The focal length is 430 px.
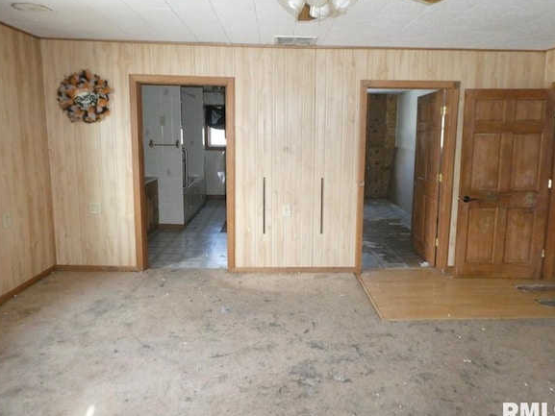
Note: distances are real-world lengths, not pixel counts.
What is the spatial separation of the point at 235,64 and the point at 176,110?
2.33 m

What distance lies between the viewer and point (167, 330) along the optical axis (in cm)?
331

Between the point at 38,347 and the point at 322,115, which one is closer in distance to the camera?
the point at 38,347

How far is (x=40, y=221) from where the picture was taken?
434cm

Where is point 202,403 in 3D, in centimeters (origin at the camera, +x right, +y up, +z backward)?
(-42, -110, -242)

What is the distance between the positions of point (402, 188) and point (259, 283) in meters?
5.29

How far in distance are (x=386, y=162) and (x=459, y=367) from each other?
7.46 metres

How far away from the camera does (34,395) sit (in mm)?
2492

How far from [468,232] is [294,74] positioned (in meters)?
2.43

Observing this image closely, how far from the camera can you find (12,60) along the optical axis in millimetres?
3860

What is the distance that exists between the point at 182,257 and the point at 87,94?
2079 mm

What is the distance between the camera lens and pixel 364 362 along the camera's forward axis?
2851mm

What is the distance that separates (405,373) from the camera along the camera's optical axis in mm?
2719

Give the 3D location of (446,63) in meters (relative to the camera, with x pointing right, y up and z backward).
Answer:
(1.75, 1.49, -4.37)

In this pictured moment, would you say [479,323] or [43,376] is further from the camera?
[479,323]

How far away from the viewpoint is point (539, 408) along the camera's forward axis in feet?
7.78

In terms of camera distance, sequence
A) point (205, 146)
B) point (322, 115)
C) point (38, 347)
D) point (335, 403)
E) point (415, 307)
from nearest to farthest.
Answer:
point (335, 403), point (38, 347), point (415, 307), point (322, 115), point (205, 146)

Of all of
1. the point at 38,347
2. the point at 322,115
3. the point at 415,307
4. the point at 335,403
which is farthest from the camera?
the point at 322,115

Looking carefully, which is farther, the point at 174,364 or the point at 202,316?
the point at 202,316

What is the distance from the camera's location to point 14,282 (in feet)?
13.0

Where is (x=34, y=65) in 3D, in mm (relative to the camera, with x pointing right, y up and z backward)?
(-2364, 1385, -4191)

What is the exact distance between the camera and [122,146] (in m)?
4.46

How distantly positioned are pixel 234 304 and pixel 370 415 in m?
1.77
